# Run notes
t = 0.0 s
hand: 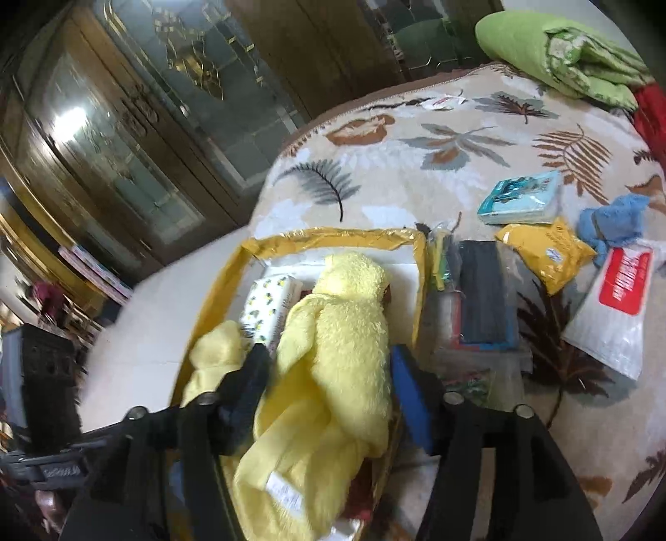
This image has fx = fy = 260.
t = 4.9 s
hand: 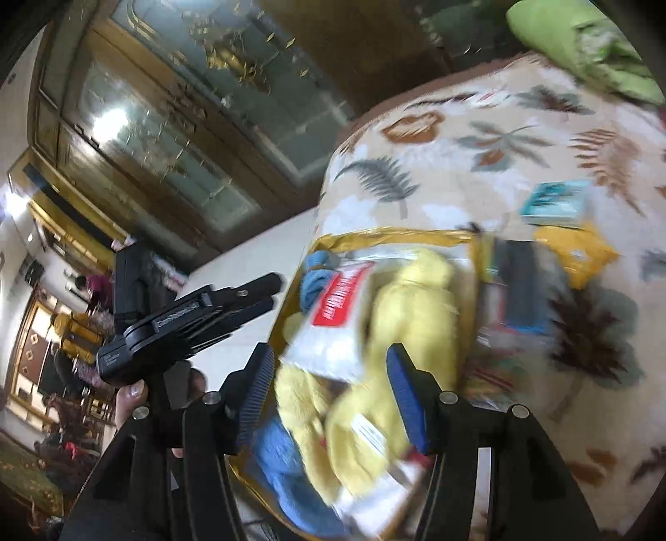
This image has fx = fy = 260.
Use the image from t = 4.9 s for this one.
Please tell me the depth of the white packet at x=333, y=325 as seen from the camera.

roughly 18.9 centimeters

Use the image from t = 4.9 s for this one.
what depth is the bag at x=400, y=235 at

roughly 24.7 centimeters

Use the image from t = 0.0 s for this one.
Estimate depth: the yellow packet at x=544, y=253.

roughly 13.6 centimeters

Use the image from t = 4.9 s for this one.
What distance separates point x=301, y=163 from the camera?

roughly 120.6 centimeters

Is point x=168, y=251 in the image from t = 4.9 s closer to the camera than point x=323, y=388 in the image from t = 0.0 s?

no

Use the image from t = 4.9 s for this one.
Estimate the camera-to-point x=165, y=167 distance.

roughly 128.0 centimeters

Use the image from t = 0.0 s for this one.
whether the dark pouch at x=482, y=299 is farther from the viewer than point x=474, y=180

no

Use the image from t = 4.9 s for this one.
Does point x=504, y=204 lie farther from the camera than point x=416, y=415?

yes

